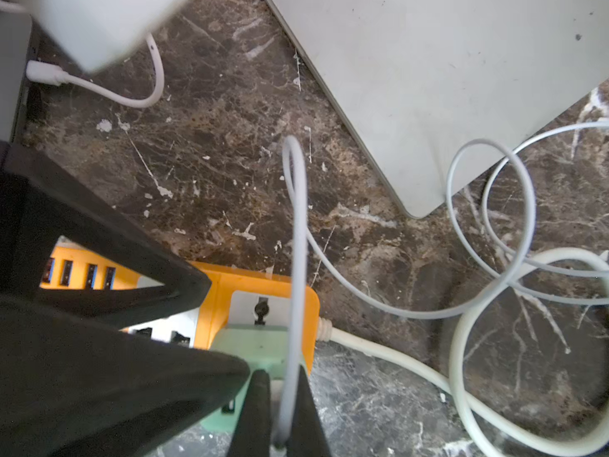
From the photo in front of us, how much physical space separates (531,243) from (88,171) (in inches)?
11.93

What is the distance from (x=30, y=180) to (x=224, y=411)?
0.094 metres

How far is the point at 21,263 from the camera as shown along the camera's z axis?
0.077 meters

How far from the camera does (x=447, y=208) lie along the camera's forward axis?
0.666 feet

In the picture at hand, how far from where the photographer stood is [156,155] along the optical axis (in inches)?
6.84

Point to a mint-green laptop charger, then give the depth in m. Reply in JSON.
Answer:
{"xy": [252, 342], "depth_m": 0.118}

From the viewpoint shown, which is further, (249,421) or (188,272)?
(188,272)

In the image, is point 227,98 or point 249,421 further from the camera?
point 227,98

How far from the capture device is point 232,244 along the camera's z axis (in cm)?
17.9

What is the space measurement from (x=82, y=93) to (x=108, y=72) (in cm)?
2.1

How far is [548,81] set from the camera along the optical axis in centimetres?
20.6

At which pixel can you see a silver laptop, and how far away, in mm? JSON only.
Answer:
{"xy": [443, 60], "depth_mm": 194}

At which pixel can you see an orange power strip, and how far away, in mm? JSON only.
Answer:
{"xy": [247, 285], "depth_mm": 149}

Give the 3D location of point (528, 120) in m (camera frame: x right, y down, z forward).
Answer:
(0.149, -0.068, 0.202)

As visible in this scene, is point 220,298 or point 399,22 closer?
point 220,298

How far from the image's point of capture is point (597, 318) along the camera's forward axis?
217 millimetres

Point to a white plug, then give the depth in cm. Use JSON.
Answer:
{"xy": [46, 72], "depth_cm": 15.5}

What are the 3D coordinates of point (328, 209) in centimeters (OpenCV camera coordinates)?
(1.5, -1.2, 19.0)

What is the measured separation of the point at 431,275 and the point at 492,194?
0.230 feet

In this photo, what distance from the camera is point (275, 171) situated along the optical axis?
0.610 ft

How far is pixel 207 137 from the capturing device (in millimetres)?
180
